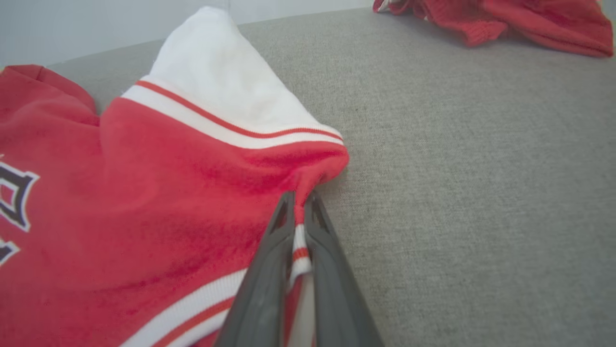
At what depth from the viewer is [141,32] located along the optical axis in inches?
18.94

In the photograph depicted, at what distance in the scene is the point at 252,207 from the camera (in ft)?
0.369

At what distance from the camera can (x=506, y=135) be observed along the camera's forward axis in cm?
13.9

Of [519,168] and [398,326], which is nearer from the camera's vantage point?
[398,326]

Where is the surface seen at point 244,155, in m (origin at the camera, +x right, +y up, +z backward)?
(-0.035, 0.019, -0.126)

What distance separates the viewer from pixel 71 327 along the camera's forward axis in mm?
95

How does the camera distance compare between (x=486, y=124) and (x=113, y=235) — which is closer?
(x=113, y=235)

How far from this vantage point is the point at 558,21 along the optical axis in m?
0.184

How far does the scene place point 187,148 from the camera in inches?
4.86

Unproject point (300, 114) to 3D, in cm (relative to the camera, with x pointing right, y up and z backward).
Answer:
(-0.5, 4.5, -14.0)

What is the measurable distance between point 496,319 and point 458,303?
1.4cm

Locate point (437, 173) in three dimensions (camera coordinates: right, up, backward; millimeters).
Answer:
(70, 10, -128)

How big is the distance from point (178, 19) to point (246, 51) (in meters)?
0.459

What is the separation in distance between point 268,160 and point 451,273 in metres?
0.100

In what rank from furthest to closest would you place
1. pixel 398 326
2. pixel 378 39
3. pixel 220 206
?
1. pixel 378 39
2. pixel 220 206
3. pixel 398 326

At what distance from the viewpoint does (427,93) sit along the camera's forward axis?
0.167 meters

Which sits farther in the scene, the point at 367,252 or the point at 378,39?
the point at 378,39

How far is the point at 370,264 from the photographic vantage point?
105mm

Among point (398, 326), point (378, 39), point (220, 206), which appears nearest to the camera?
point (398, 326)

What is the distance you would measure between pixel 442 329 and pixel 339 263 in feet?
0.182

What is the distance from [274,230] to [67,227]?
0.100m

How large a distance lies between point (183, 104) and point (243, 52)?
0.057m

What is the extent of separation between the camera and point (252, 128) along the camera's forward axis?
136mm
